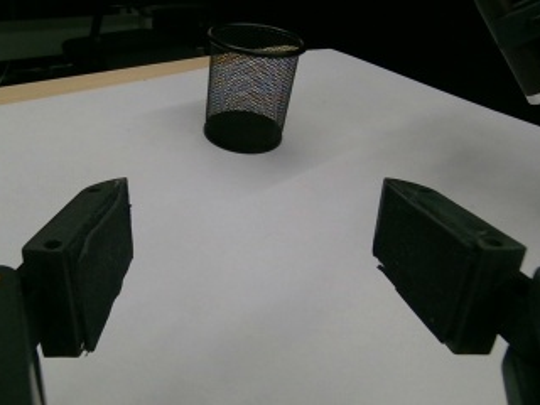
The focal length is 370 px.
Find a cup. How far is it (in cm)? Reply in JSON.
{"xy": [245, 93], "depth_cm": 32.4}
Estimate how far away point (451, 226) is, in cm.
7.8
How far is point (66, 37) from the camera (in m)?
1.53
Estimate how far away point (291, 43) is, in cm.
35.0
